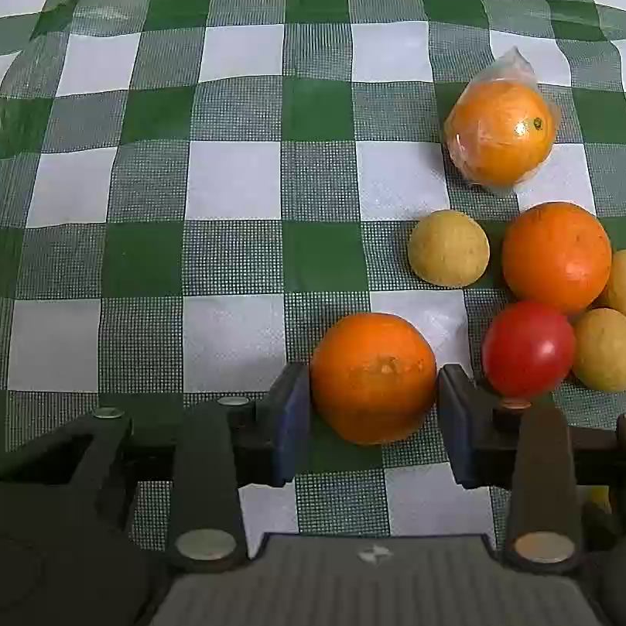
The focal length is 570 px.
Relative to the red tomato @ (529, 341), the orange @ (374, 369) is on the left in the image.
Vertical direction of the red tomato @ (529, 341) from the small yellow fruit @ (447, 247) in the frame: down
In this shot, the vertical image direction of the small yellow fruit @ (447, 247) with respect to the orange @ (374, 369) is up.
